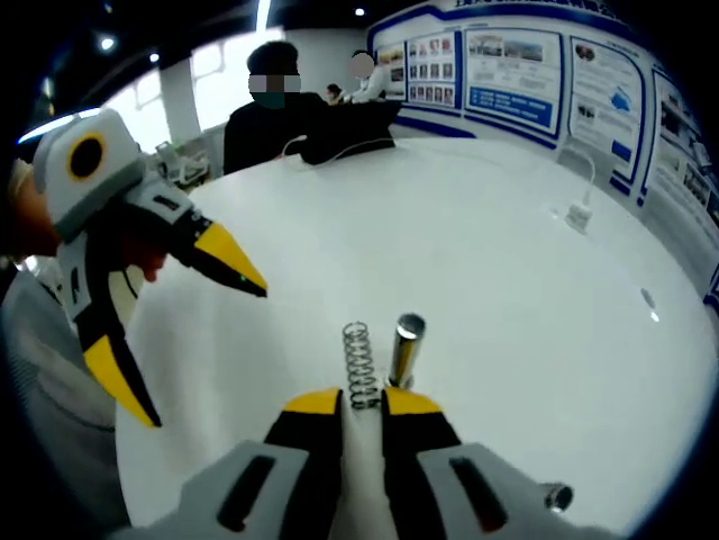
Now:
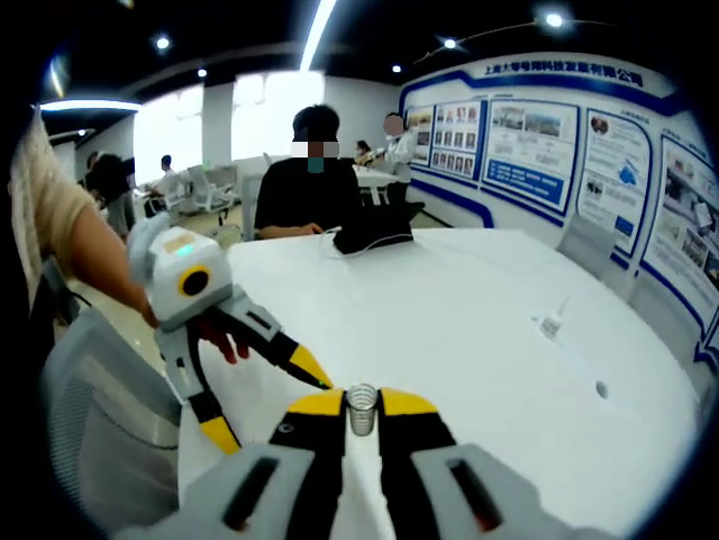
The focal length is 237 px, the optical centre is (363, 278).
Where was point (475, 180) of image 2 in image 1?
[458, 108]
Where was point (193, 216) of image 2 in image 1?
hidden
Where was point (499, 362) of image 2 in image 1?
[530, 253]
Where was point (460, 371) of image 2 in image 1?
[482, 263]
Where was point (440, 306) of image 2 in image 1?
[438, 195]
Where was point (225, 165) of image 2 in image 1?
[194, 138]
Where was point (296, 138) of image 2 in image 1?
[252, 75]
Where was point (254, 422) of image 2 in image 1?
[186, 373]
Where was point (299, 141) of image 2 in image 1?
[256, 75]
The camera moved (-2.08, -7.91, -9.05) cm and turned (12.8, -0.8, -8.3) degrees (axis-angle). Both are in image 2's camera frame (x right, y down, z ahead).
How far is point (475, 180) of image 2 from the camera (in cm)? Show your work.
In image 1: (458, 108)
Lens distortion: too large to triangulate
Depth by eye ≈ 252.0 cm
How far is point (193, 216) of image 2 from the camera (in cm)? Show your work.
In image 1: hidden, so can't triangulate
Depth by eye ≈ 344.5 cm
